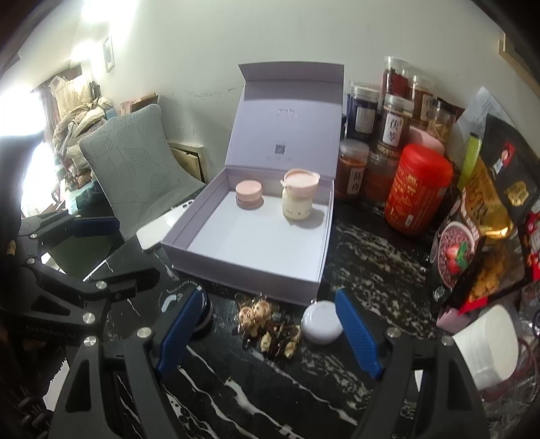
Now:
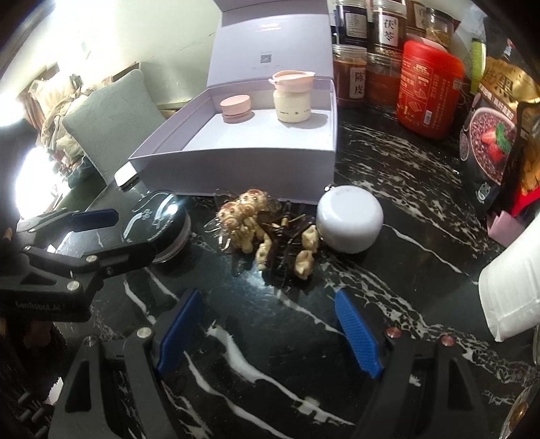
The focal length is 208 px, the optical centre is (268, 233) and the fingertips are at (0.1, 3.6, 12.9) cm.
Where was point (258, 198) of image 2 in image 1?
[265, 310]
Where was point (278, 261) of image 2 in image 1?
[275, 352]
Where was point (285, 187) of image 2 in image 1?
[283, 293]
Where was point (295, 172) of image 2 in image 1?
[291, 288]
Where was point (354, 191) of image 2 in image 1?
[328, 307]
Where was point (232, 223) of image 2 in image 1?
[248, 323]
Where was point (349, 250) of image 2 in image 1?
[319, 343]
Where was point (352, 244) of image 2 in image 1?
[321, 342]
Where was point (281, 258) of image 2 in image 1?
[276, 347]
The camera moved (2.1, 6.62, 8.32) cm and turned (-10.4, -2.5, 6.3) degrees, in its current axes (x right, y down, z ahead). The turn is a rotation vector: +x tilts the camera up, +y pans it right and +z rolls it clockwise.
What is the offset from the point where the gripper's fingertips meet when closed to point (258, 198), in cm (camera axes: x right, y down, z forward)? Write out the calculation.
Same point in image 1: (265, 310)
Lens distortion: too large to triangulate
Estimated depth: about 14.3 cm
Right of the camera = (x - centre x) * depth / focal length = (258 - 268) * 14.3 / 208 = -0.7 cm
Down from the camera = (y - centre y) * depth / focal length = (198 - 233) * 14.3 / 208 = -2.4 cm
From the fingertips = (right, down, depth) - fingertips = (-0.7, -2.4, 14.3) - (0.1, 3.6, 12.9) = (-0.8, -6.0, 1.4) cm
Between the fingers? no
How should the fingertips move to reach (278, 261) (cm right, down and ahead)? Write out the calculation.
Same point in image 1: (275, 352)
Lens distortion: too large to triangulate
Estimated depth: about 13.5 cm
Right of the camera = (x - centre x) * depth / focal length = (278 - 268) * 13.5 / 208 = 0.6 cm
Down from the camera = (y - centre y) * depth / focal length = (261 - 233) * 13.5 / 208 = 1.8 cm
From the fingertips = (right, down, depth) - fingertips = (0.6, 1.8, 13.5) - (0.1, 3.6, 12.9) = (0.5, -1.8, 0.6) cm
Between the fingers? maybe
